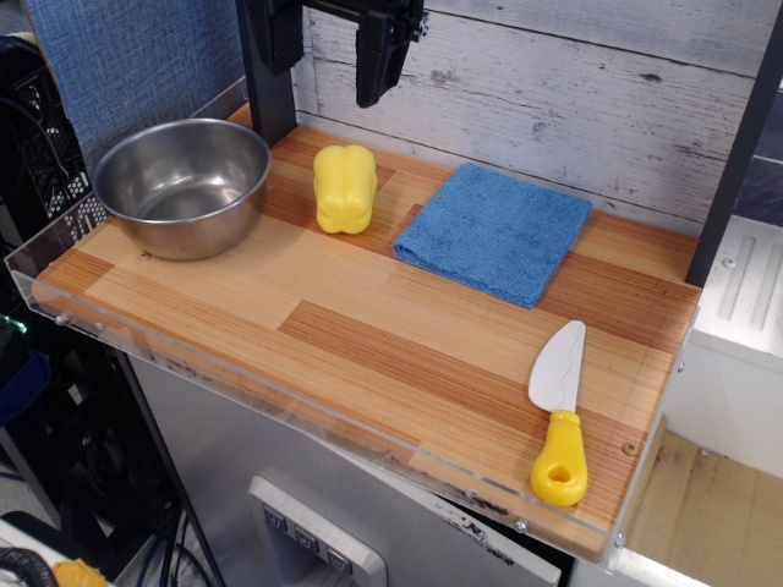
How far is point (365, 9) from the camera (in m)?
0.34
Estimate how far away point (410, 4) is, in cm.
32.5
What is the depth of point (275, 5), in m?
0.36
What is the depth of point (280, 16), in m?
0.37
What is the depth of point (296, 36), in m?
0.38
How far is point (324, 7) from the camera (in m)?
0.35
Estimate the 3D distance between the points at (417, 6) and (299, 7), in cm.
7.9
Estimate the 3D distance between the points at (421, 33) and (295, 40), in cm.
8.2
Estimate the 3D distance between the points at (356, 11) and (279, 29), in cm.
5.0
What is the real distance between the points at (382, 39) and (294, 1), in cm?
5.5
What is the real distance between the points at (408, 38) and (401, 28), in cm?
0.5
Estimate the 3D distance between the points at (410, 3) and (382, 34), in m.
0.02
